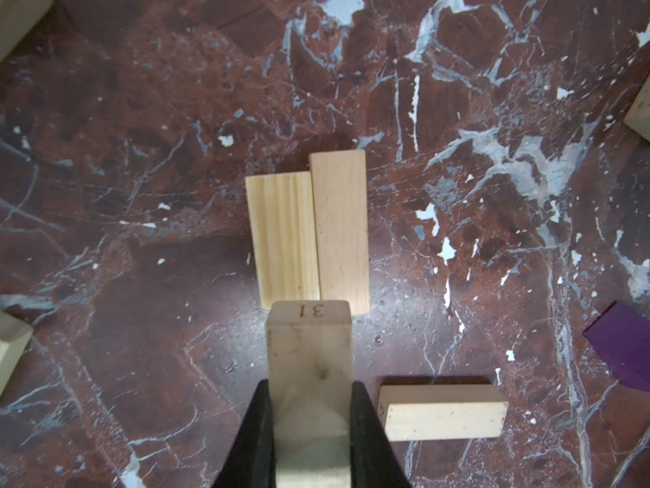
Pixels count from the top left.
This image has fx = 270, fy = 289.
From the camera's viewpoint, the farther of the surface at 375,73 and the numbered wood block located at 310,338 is the surface at 375,73.
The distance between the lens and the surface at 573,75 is 142 mm.
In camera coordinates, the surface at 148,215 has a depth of 131 mm.
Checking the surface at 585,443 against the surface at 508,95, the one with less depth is the surface at 508,95.
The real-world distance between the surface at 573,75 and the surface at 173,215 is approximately 213 mm.
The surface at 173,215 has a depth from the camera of 132 mm.
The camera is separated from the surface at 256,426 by 72 mm.
